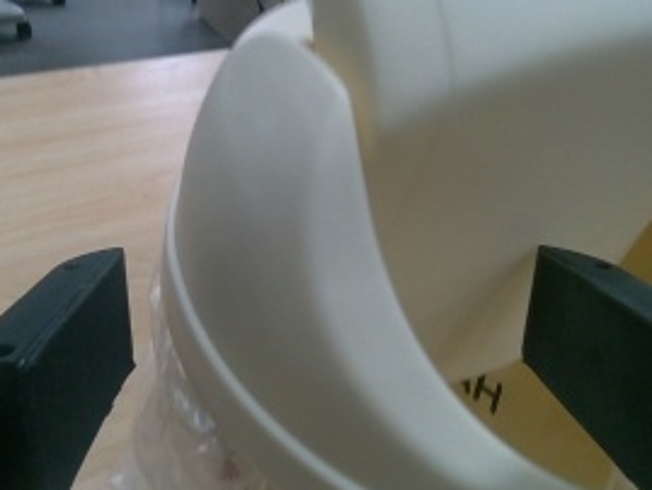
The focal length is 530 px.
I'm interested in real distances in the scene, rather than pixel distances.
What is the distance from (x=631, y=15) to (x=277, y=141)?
0.187 feet

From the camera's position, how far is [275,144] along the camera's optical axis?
7.7cm

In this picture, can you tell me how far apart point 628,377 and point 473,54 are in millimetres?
50

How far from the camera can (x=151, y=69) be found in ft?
1.446

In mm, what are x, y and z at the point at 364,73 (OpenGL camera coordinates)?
(5, 23, -73)

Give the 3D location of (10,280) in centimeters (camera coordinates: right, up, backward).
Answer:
(-16.0, -1.8, -25.0)

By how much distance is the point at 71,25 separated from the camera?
5.694 feet

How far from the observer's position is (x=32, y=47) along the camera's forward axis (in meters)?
1.581

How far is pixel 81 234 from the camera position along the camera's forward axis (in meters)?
0.283

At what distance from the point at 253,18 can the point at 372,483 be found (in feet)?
5.744

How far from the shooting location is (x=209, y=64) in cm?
46.8

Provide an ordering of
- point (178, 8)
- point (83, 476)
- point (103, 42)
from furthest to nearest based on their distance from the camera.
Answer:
point (178, 8) → point (103, 42) → point (83, 476)

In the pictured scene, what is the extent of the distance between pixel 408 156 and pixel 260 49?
0.099ft

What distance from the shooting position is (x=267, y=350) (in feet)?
0.264

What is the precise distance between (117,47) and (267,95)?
6.062 ft

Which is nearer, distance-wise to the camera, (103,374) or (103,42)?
(103,374)

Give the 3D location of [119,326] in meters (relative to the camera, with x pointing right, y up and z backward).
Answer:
(-0.037, -0.015, -0.091)

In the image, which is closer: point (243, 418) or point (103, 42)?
point (243, 418)

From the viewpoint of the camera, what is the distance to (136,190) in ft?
1.051

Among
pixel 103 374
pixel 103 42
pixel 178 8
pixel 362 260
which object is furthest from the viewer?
pixel 178 8

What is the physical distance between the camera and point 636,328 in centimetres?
7.6

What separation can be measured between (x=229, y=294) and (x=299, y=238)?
0.028 metres

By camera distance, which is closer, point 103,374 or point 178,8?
point 103,374
